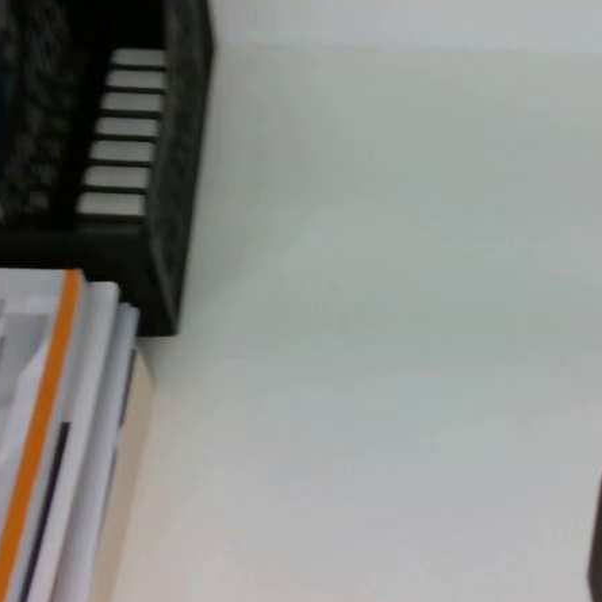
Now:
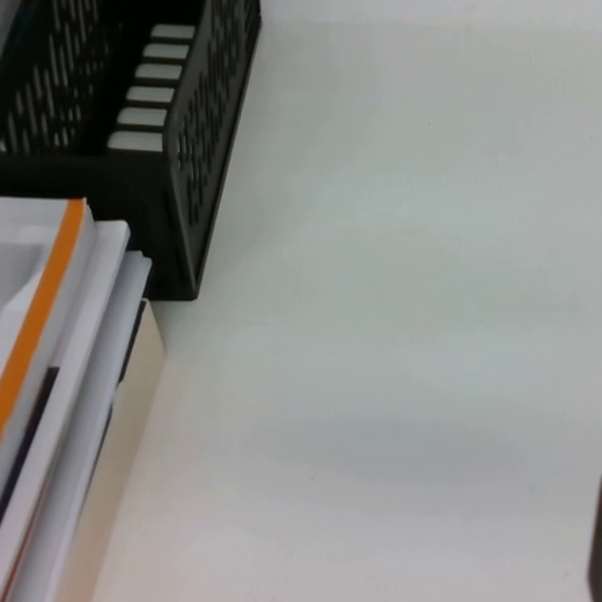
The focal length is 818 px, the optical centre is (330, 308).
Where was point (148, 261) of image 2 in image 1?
[135, 311]
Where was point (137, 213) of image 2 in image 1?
[123, 273]
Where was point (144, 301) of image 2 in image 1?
[134, 348]
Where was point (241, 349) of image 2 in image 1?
[218, 378]
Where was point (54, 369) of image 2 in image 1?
[66, 424]
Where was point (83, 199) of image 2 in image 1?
[78, 269]
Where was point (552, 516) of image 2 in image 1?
[482, 513]
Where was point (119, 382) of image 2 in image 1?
[120, 425]
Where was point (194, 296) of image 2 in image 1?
[175, 333]
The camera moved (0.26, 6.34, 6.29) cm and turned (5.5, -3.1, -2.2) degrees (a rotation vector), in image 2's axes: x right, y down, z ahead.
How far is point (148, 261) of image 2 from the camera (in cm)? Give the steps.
Match in image 1: (135, 311)
Lens distortion: small
With the camera's turn undone = (135, 311) rotated by (-5.5, 3.1, 2.2) degrees = (179, 383)
Parallax in y = 383 - 261 = 122 px
Pixels from centre = 383 - 308 = 75 px
Depth = (focal length * move down - pixels from centre * move ahead) / parallax = (818 * 6.34 - 75 * 6.29) / 122 = (5186.12 - 471.75) / 122 = 4714.37 / 122 = 38.6 cm
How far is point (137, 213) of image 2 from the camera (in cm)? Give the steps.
Match in image 1: (123, 273)
Lens distortion: small
With the camera's turn undone = (123, 273) rotated by (-5.5, 3.1, 2.2) degrees = (169, 345)
Parallax in y = 345 - 213 = 132 px
Pixels from centre = 345 - 308 = 37 px
Depth = (focal length * move down - pixels from centre * move ahead) / parallax = (818 * 6.34 - 37 * 6.29) / 132 = (5186.12 - 232.73) / 132 = 4953.39 / 132 = 37.5 cm
